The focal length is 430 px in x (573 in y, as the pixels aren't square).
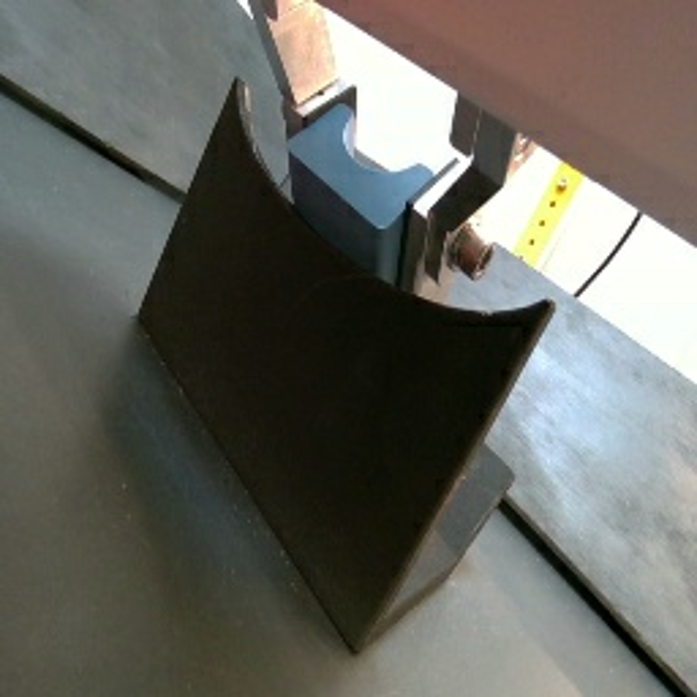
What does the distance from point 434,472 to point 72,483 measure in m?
0.076

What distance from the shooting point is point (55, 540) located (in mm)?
73

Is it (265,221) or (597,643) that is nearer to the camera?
(265,221)

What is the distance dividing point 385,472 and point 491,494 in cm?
9.3

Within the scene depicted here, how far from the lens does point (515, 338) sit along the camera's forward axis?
3.57 inches

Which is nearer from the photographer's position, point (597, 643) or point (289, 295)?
point (289, 295)

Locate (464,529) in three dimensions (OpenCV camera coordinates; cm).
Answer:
(4.9, 5.3, 16.9)

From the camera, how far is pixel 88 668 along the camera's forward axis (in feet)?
0.203

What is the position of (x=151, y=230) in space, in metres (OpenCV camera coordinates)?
(-0.116, -0.056, 0.259)

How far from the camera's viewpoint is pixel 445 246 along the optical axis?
107 mm

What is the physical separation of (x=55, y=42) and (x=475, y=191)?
326 millimetres

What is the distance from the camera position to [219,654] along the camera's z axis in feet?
0.253

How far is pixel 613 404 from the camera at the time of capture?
1.113 feet

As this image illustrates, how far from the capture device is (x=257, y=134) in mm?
472

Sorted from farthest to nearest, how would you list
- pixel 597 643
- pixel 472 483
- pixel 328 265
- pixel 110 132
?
pixel 110 132
pixel 597 643
pixel 472 483
pixel 328 265

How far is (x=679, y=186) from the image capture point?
0.181 feet

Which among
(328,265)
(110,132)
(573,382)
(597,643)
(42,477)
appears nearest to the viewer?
(42,477)

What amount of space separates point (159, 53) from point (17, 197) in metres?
0.251

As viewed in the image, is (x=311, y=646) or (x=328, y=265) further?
(x=328, y=265)

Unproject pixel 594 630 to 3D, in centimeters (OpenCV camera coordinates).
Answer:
(14.1, 11.5, 23.3)

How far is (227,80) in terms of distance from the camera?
43.9 cm

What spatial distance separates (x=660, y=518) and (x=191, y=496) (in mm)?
319

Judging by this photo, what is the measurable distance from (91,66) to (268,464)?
312 mm
